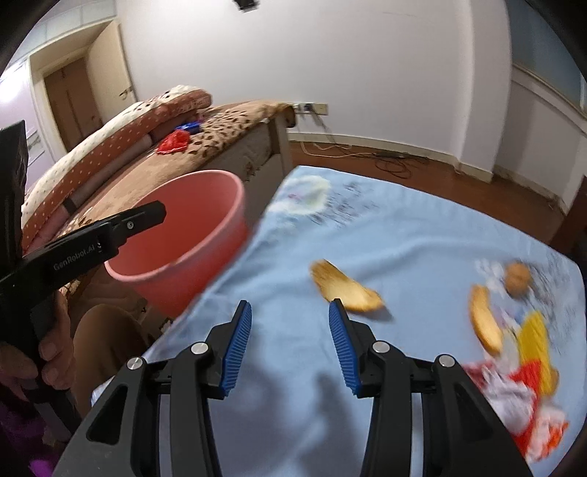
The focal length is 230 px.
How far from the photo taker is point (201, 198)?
363 millimetres

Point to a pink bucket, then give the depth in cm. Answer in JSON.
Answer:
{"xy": [206, 228], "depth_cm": 40.4}

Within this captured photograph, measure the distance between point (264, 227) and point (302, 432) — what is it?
8.52 inches

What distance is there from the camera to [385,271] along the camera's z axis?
0.21 meters

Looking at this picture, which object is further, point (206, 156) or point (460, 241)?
point (206, 156)

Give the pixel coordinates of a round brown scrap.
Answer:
[517,277]

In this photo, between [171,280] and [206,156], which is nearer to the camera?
[171,280]

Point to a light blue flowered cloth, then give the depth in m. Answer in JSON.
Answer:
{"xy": [404, 239], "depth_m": 0.234}

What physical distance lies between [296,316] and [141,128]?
2.278 feet

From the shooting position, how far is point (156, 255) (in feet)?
1.17

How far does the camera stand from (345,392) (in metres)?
0.14

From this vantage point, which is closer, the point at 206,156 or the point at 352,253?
the point at 352,253

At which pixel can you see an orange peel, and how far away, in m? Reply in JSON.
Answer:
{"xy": [345, 284], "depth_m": 0.199}

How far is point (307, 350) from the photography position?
0.17m

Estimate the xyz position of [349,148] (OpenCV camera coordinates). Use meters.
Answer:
(0.414, -0.735, 1.489)

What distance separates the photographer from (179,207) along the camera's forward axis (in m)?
0.37

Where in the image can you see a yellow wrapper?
[536,341]

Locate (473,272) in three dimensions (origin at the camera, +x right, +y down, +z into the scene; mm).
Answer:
(202, 25, 191)

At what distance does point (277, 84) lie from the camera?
135.3 cm

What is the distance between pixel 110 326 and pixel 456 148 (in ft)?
6.20

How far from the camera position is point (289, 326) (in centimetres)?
18.9

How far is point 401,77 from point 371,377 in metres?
1.63
